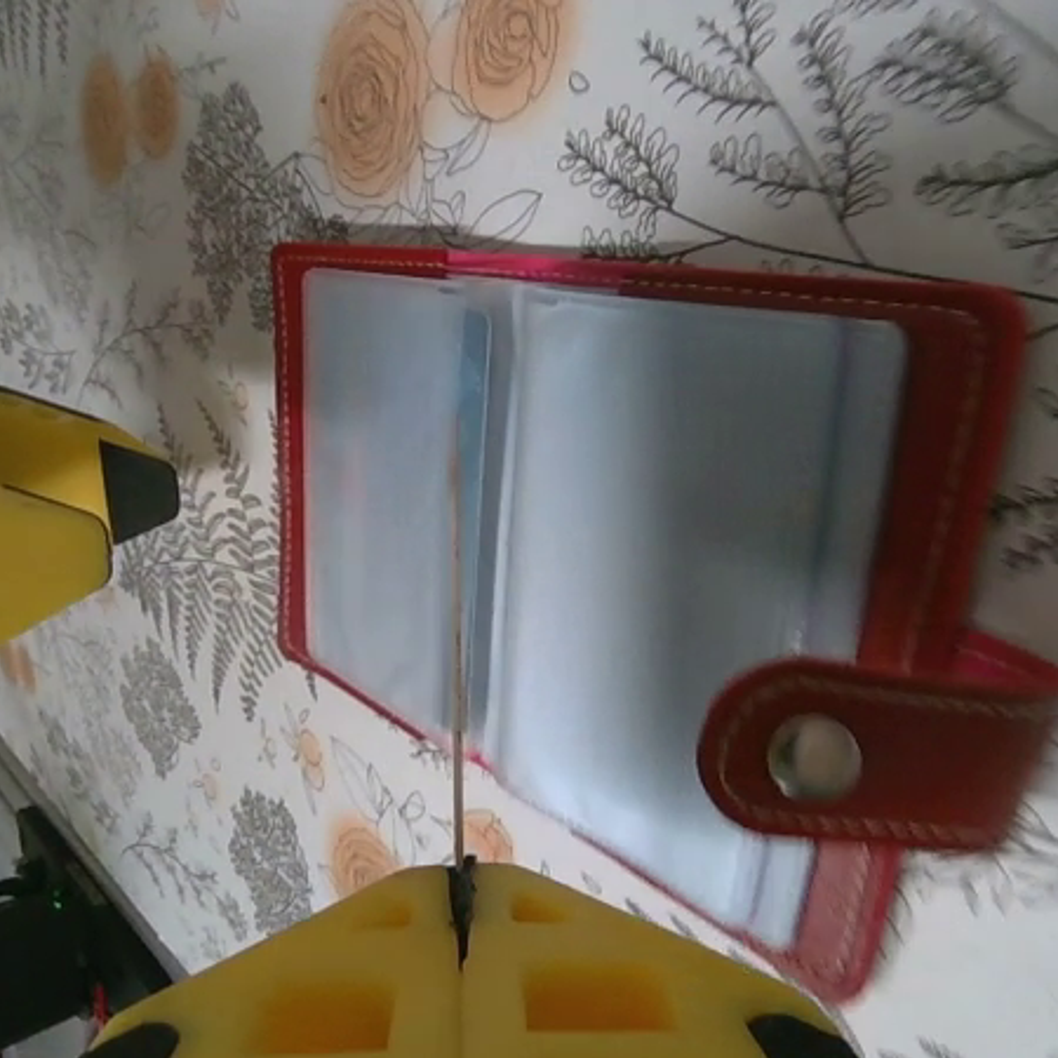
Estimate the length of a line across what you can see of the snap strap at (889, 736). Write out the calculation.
Actual span ~ 3.9 cm
Opposite edges: (706, 717), (1042, 753)
Span in the image = sqrt((1042 - 706)**2 + (753 - 717)**2) = 338 px
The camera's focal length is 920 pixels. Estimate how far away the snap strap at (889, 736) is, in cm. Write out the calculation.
Distance = focal length * actual span / span in the image = 920 * 3.9 / 338 = 10.6 cm
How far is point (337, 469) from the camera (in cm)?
20.7
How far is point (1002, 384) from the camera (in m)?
0.11
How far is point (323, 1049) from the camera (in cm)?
7.1
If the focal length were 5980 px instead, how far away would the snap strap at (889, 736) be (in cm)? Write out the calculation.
Distance = focal length * actual span / span in the image = 5980 * 3.9 / 338 = 69.0 cm
